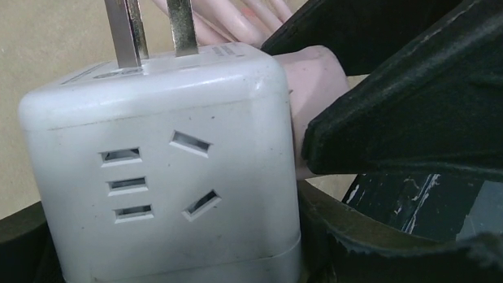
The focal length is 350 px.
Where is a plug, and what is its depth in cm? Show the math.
Position in the image: (157, 130)
Endpoints: (27, 149), (291, 130)
Apparent size = √((291 - 27)² + (149 - 130)²) = 265 px
True size ≈ 5.4 cm
Depth = focal length · true size / apparent size = 350 · 5.4 / 265 = 7.1 cm
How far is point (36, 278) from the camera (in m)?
0.073
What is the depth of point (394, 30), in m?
0.113
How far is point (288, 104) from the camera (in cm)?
7.3
